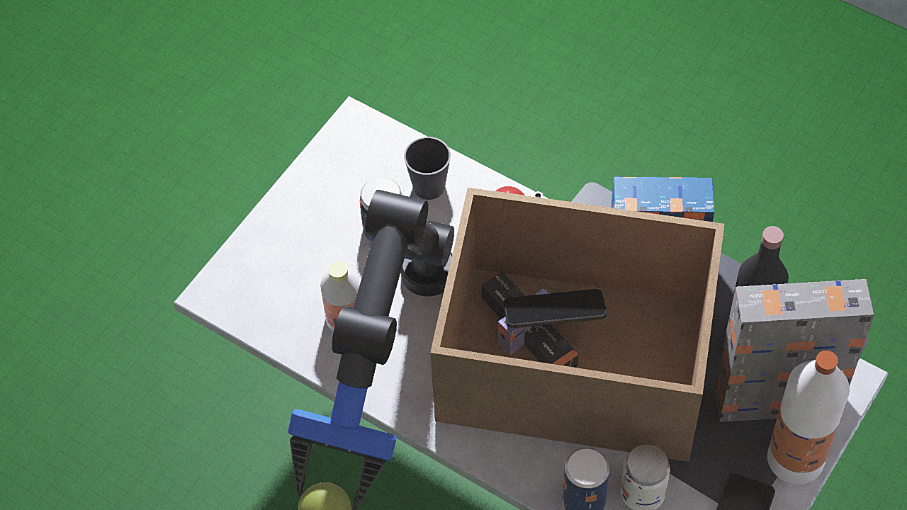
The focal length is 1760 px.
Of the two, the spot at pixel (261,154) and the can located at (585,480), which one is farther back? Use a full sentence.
Depth comparison of the spot at pixel (261,154) and the can located at (585,480): the farther is the spot at pixel (261,154).

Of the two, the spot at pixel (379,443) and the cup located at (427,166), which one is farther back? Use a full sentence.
Depth comparison of the spot at pixel (379,443) and the cup located at (427,166): the farther is the cup located at (427,166).

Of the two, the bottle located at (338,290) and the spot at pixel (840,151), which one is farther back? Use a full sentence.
Depth comparison of the bottle located at (338,290) and the spot at pixel (840,151): the farther is the spot at pixel (840,151).

